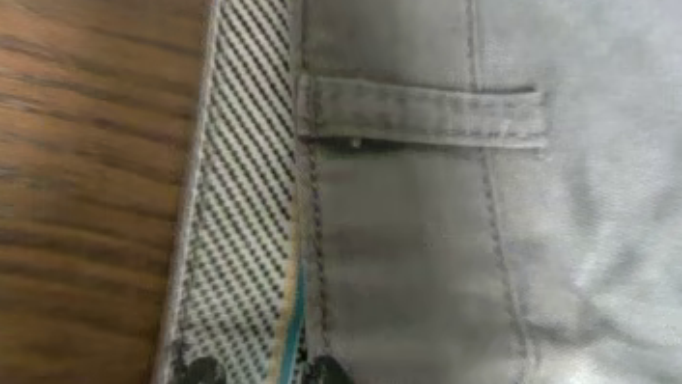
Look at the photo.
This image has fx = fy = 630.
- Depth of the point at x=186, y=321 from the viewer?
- ~10.4 centimetres
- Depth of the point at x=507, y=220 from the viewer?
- ~13.1 centimetres
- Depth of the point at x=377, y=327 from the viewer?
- ~11.7 centimetres
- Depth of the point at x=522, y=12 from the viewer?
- ~13.8 centimetres
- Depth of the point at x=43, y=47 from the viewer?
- ~9.9 centimetres
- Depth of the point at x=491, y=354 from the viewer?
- ~12.6 centimetres
